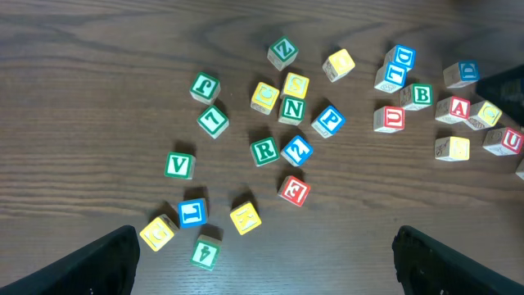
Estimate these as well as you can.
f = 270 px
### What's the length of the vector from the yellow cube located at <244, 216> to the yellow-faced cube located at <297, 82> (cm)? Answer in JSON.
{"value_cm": 18.9}

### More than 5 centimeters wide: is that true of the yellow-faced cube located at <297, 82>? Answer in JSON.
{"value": false}

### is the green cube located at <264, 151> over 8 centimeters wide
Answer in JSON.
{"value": false}

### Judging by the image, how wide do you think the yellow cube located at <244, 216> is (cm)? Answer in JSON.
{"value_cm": 3.0}

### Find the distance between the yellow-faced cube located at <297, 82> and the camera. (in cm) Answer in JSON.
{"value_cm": 35.9}

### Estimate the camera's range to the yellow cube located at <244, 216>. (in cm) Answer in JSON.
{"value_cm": 33.0}

